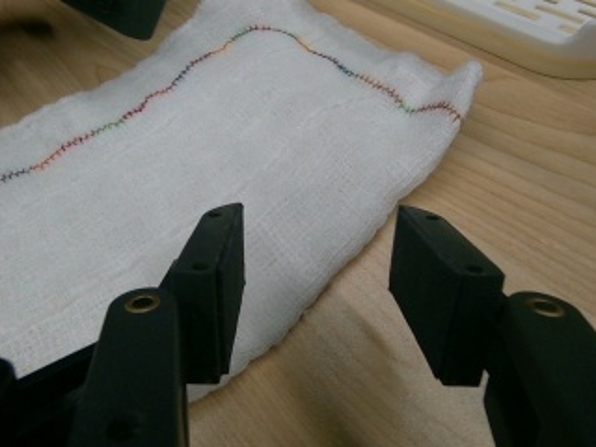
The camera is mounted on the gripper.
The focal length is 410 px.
- How long would a straight line from the surface at <449, 284> to the cloth at pixel <200, 140> be in centimeters? No need to be exact.
- 12 cm
- Roughly how far is the surface at <246, 220> from the surface at <254, 67> in the actual scene in centimeters? No need to be exact.
- 8 cm
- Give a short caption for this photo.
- Robot gripper near a stitched white cloth
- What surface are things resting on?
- They are resting on a light surface with a wood grain.
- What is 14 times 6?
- 14 times 6 is 84.
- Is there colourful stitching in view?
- Yes, there is.
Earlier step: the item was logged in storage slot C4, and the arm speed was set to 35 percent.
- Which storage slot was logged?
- The logged storage slot was C4.
- Find the distance between the cloth at pixel <200, 140> and the camera. (in centimeters) No need to be exact.
- 16 cm
